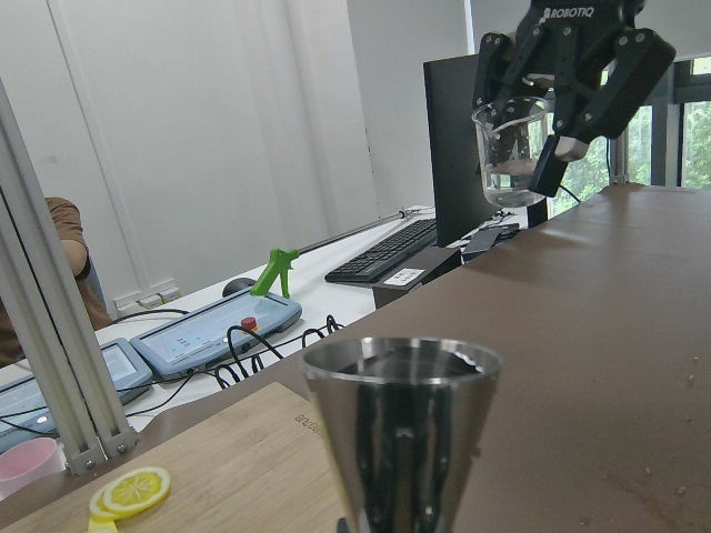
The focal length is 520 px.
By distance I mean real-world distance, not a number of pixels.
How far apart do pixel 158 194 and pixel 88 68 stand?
606mm

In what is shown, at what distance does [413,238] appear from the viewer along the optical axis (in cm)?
135.5

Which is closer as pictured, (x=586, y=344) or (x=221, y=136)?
(x=586, y=344)

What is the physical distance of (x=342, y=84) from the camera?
7.683 ft

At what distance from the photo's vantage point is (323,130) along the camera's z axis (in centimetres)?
251.0

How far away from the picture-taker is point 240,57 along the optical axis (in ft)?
8.615

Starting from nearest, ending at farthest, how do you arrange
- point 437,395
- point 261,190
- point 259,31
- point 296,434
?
point 437,395 < point 296,434 < point 259,31 < point 261,190

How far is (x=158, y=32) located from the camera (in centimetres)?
236.0

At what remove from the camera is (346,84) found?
232.8 cm

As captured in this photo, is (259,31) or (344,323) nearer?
(344,323)

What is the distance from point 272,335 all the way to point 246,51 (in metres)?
2.081

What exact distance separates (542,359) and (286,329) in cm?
55.4

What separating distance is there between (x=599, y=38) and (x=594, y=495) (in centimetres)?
33.6

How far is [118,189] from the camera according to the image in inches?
92.71

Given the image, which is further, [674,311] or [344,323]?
[344,323]

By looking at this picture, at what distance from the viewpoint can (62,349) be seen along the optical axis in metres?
0.506

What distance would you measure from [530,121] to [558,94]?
0.076ft

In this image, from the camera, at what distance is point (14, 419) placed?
81.4cm

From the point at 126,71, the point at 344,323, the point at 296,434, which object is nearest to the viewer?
the point at 296,434

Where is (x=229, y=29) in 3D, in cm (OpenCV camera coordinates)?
(-62.9, -119.4, 256.5)

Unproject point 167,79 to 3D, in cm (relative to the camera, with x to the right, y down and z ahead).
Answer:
(-88.4, -89.1, 241.7)

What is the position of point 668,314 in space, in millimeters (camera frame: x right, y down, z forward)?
(391, 57, 647)

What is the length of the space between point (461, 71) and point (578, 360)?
0.562 metres
